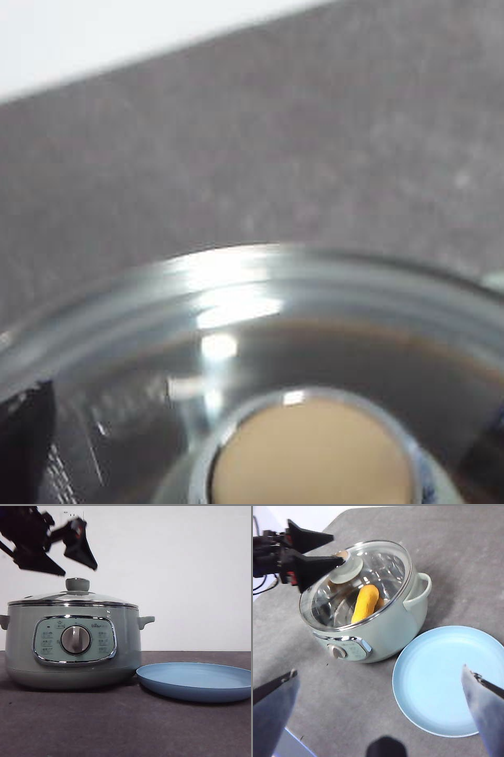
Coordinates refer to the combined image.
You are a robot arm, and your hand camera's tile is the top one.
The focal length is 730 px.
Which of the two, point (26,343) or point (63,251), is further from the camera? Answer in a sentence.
Checking point (26,343) against point (63,251), the farther from the camera turns out to be point (63,251).
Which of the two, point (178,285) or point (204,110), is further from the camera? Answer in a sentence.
Checking point (178,285) against point (204,110), the farther from the camera turns out to be point (204,110).
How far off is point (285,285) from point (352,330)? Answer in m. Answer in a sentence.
Measured in 3D, the distance from point (352,330) to point (285,285) is 0.03 metres.
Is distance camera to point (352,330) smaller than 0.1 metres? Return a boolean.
False
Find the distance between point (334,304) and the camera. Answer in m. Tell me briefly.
The z-distance from the camera to point (334,304) is 0.26 metres.
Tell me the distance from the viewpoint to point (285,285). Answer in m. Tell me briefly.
The z-distance from the camera to point (285,285) is 0.26 metres.
